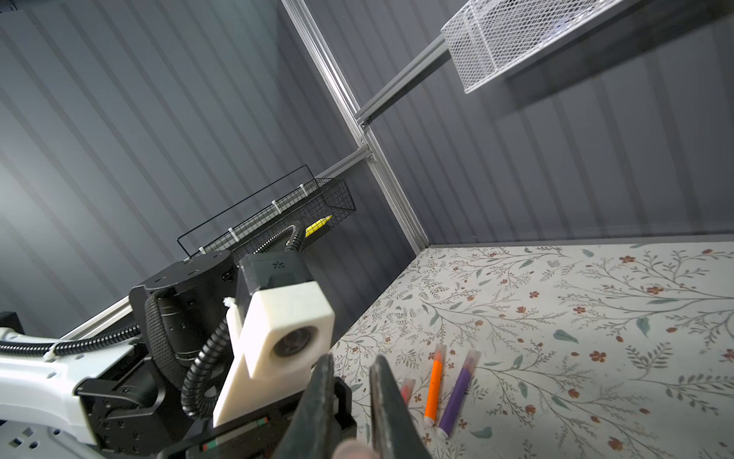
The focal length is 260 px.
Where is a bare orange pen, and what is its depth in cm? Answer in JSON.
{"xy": [432, 402], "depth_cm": 39.0}
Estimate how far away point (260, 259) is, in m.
0.12
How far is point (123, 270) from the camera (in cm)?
54.2
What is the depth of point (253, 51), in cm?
71.6
